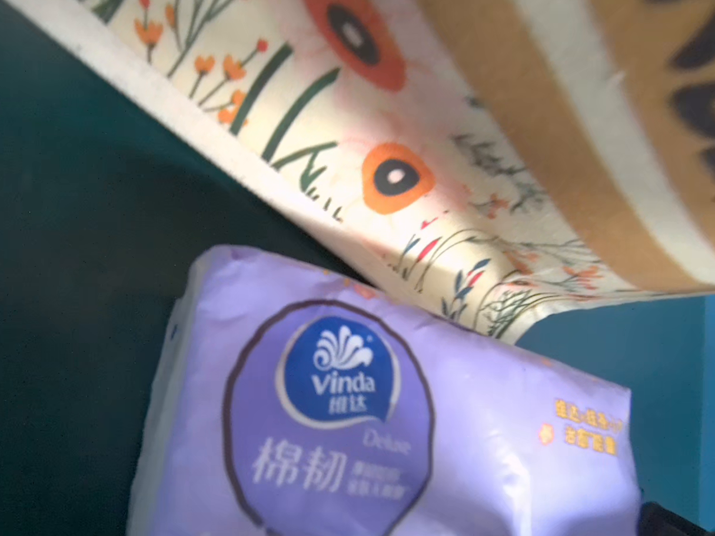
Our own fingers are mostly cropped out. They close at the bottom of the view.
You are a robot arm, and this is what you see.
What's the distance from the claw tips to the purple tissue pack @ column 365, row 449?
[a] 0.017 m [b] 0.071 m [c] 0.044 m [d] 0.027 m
[d]
